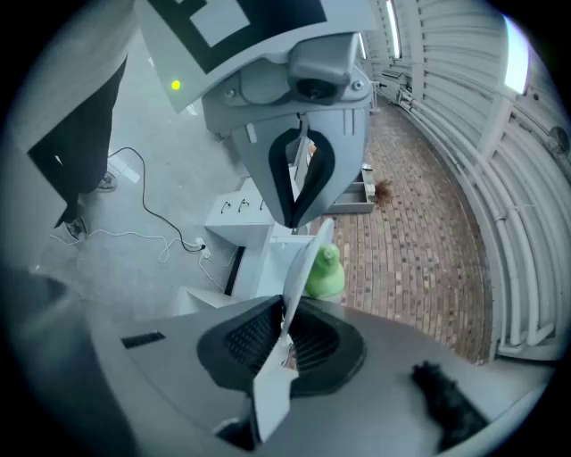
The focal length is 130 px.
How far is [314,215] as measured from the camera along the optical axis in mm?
131

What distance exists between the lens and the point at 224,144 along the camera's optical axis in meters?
1.162

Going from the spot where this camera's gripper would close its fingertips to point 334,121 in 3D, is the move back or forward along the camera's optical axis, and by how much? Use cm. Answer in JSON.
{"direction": "back", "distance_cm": 3.9}

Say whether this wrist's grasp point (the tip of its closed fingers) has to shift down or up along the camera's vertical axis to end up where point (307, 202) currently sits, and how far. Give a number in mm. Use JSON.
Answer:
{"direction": "up", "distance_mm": 76}

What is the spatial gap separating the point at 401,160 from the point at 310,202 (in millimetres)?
1923

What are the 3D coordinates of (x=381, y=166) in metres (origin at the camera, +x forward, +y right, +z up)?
(1.287, 1.089, 0.704)

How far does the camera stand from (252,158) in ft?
0.299

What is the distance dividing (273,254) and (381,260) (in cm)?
83.3

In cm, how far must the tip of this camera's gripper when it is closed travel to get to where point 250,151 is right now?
11.1

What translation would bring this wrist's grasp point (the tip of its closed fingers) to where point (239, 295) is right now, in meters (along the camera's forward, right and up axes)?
(0.983, -0.412, -0.554)

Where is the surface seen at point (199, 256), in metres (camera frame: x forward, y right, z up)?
(0.953, -0.694, -0.231)

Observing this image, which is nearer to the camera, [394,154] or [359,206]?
[359,206]

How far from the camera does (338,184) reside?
103 millimetres

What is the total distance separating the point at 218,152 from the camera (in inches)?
43.46

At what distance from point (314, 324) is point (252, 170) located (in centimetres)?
11.6

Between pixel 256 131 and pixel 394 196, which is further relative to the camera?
pixel 394 196

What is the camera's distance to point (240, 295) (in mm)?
1086

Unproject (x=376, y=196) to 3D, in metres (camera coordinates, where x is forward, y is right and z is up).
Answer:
(1.097, 0.834, 0.285)

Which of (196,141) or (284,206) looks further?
(196,141)

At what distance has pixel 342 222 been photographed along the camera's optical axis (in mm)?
1157

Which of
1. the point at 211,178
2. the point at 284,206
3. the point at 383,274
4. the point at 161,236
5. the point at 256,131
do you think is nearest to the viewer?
the point at 256,131

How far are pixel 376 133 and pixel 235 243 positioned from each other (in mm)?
2481

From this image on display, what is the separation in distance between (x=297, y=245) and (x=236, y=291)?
92.1cm

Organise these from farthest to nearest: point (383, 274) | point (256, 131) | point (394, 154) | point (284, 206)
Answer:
point (394, 154) > point (383, 274) > point (284, 206) > point (256, 131)

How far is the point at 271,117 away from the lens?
0.066 metres

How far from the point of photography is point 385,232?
0.966m
